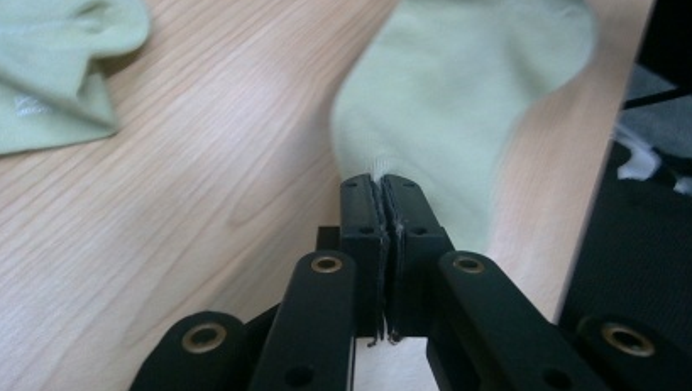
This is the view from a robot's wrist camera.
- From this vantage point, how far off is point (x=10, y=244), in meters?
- 0.117 meters.
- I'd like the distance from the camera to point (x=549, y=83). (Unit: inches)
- 7.7 inches.
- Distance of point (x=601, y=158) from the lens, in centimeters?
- 19.4 centimeters.
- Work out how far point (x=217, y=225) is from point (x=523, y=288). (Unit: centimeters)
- 12.5 centimeters.
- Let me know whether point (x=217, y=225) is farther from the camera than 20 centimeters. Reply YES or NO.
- NO.
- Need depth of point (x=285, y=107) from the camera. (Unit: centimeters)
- 16.3 centimeters.
